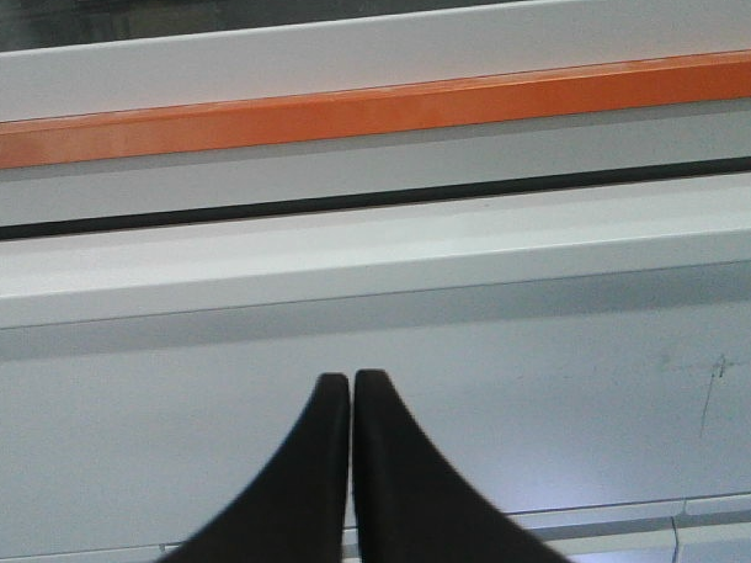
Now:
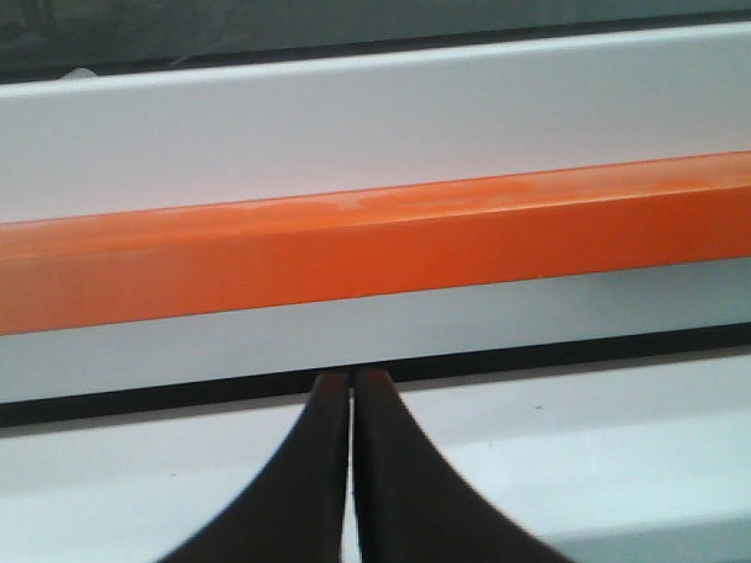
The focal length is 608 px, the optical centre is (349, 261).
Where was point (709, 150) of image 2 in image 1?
[590, 58]
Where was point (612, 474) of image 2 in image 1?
[534, 226]
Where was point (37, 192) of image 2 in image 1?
[248, 78]
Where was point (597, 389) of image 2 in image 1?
[535, 198]
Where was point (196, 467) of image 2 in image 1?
[317, 226]
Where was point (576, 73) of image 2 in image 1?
[513, 16]
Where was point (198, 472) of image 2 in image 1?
[318, 228]
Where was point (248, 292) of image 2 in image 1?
[348, 125]
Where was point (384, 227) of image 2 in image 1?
[416, 90]
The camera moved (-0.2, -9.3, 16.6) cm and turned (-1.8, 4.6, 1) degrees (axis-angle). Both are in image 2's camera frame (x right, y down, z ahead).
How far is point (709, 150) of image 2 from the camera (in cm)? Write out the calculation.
In image 1: (590, 58)
Lens distortion: small
With the camera's turn undone = (590, 58) rotated by (1.8, -4.6, -1) degrees = (534, 39)
Parallax in x = 534 - 709 = -175 px
Pixels from centre = 534 - 349 = 185 px
Depth = (focal length * move right - pixels from centre * move ahead) / parallax = (608 * (-0.2) - 185 * 16.6) / (-175) = (-121.6 - 3071) / (-175) = -3192.6 / (-175) = 18.2 cm
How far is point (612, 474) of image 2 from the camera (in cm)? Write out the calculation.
In image 1: (534, 226)
Lens distortion: small
With the camera's turn undone = (534, 226) rotated by (1.8, -4.6, -1) degrees = (481, 205)
Parallax in y = 205 - 474 = -269 px
Pixels from centre = 205 - 261 = -56 px
Depth = (focal length * move down - pixels from centre * move ahead) / parallax = (608 * (-9.3) - (-56) * 16.6) / (-269) = (-5654.4 - (-929.6)) / (-269) = -4724.8 / (-269) = 17.6 cm
